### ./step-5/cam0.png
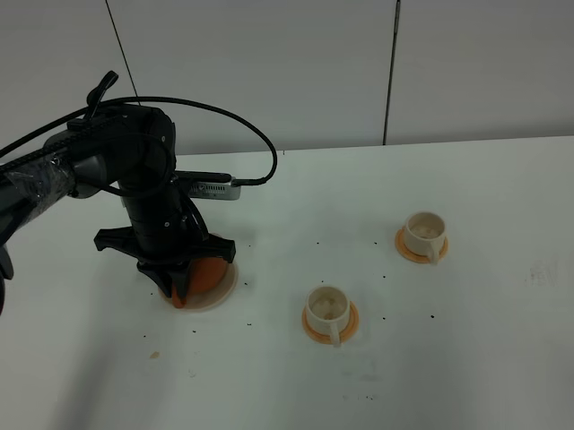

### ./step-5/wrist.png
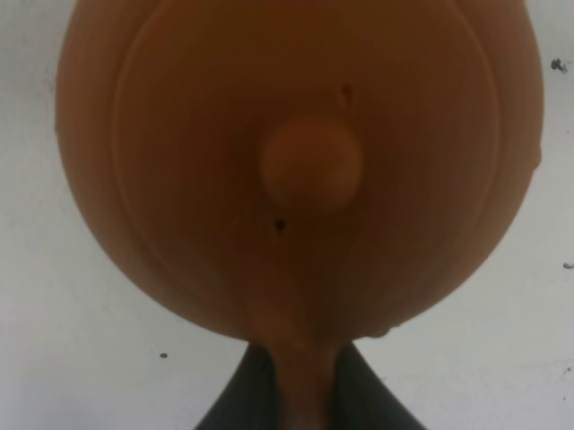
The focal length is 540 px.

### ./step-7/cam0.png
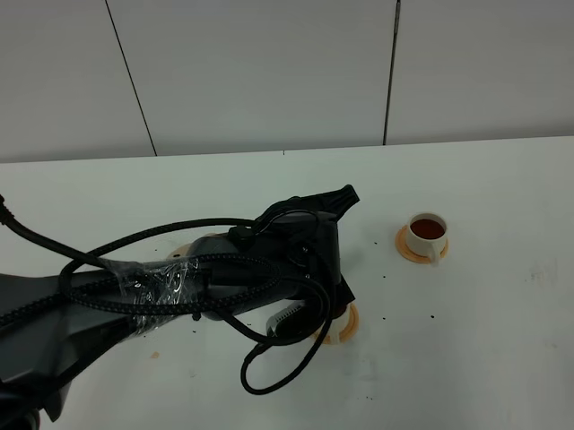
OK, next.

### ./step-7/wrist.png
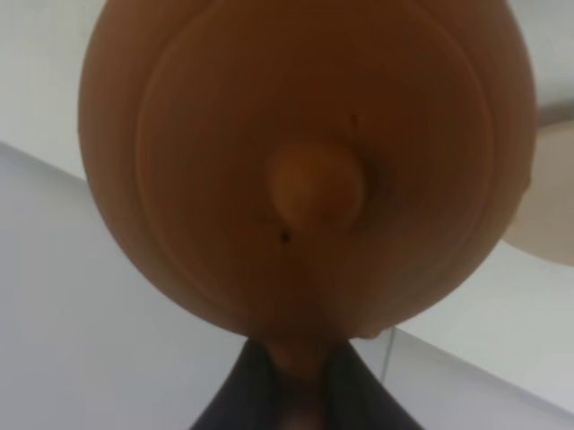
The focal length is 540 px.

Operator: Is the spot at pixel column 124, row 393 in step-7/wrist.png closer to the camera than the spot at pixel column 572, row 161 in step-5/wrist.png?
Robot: no
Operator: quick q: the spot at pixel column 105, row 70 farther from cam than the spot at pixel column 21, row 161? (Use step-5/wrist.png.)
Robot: no
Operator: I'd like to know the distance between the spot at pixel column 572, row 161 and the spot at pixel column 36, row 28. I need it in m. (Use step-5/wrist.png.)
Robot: 0.146
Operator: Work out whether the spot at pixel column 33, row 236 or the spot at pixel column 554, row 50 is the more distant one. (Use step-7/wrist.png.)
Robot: spot at pixel column 33, row 236
